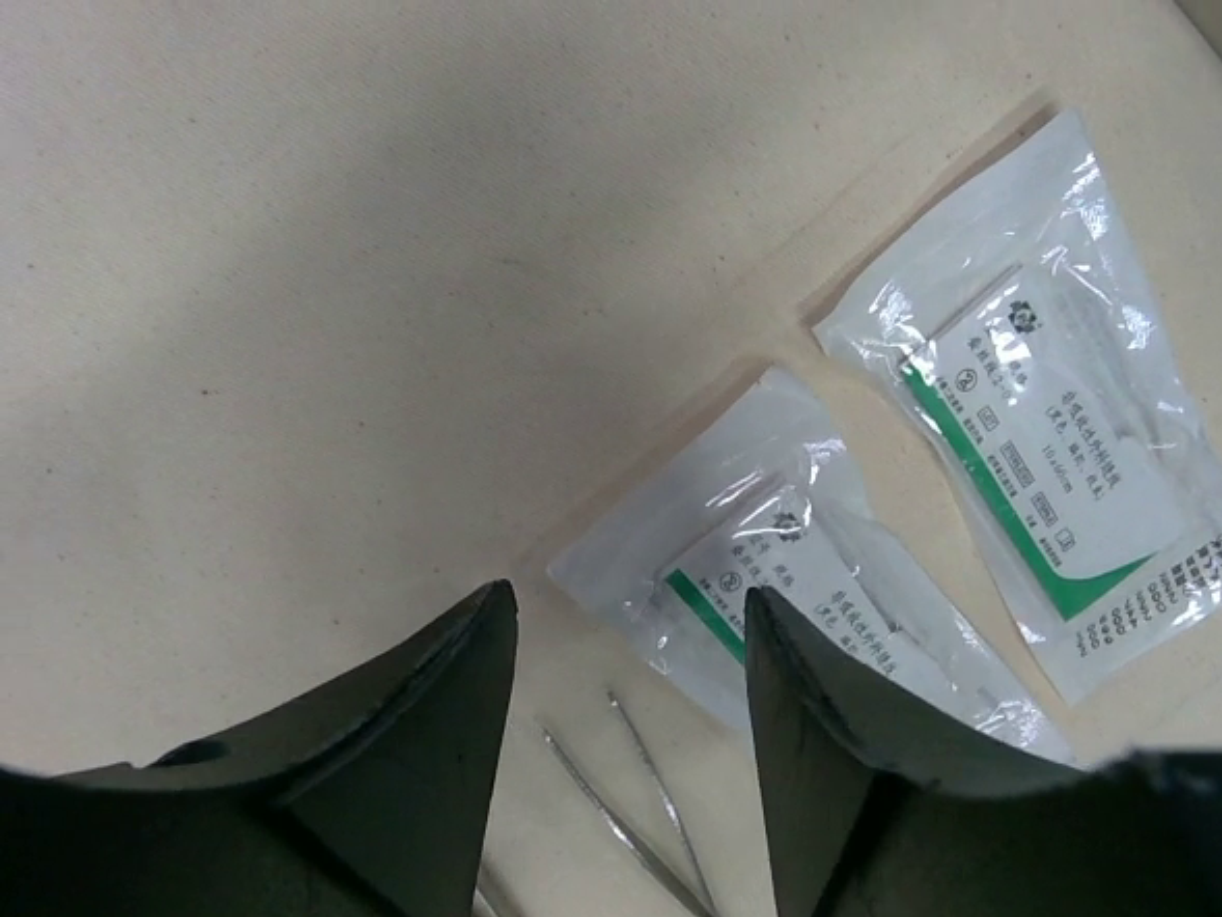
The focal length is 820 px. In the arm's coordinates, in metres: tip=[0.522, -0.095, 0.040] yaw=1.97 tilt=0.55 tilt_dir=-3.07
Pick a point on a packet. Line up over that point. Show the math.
Packet: pixel (1007, 322)
Spot straight below the gripper: (619, 560)
Error right in the picture ≈ 0.079 m
Error up in the picture ≈ 0.046 m
Picture right, in the arm's axes = (cos(yaw), sin(yaw)) = (cos(1.97), sin(1.97)) = (-0.389, 0.921)
Picture up, in the arm's axes = (-sin(yaw), cos(yaw)) = (-0.921, -0.389)
Move = error right · picture right + error up · picture up = 0.079 · (-0.389, 0.921) + 0.046 · (-0.921, -0.389) = (-0.073, 0.055) m
New position = tip + move = (0.522, -0.095) + (-0.073, 0.055) = (0.449, -0.040) m
Distance to move = √((-0.073)² + 0.055²) = 0.091 m
Lined up before moving (within 0.02 m)? 0.091 ≥ 0.02, so no
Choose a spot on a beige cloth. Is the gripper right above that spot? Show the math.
Beige cloth: pixel (380, 281)
Spot straight below the gripper: (619, 560)
Error right in the picture ≈ -0.040 m
Error up in the picture ≈ 0.056 m
Picture right, in the arm's axes = (cos(yaw), sin(yaw)) = (cos(1.97), sin(1.97)) = (-0.389, 0.921)
Picture up, in the arm's axes = (-sin(yaw), cos(yaw)) = (-0.921, -0.389)
Move = error right · picture right + error up · picture up = -0.040 · (-0.389, 0.921) + 0.056 · (-0.921, -0.389) = (-0.036, -0.059) m
New position = tip + move = (0.522, -0.095) + (-0.036, -0.059) = (0.486, -0.154) m
Distance to move = √((-0.036)² + (-0.059)²) = 0.069 m
Lined up (within 0.02 m)? 0.069 ≥ 0.02, so no
